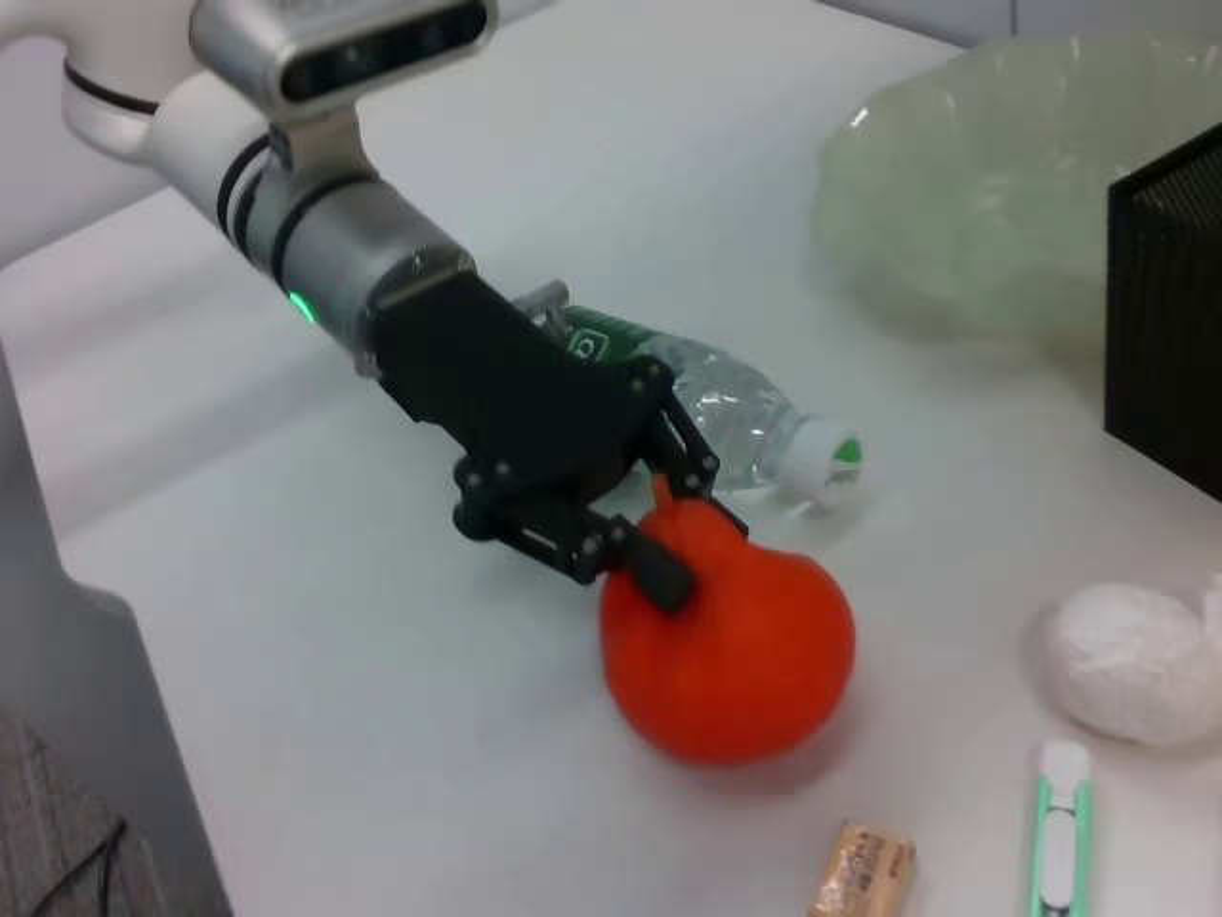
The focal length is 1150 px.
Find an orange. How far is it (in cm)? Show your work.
Position in the image: (734, 656)
Endpoints: (661, 749), (769, 551)
Size in the image = sqrt((769 - 661)^2 + (749 - 551)^2) = 226 px
Real size: about 6.9 cm
Depth = focal length * real size / size in the image = 1150 * 6.9 / 226 = 35.1 cm
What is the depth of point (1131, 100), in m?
0.577
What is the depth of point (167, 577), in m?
0.543
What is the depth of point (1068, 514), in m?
0.439
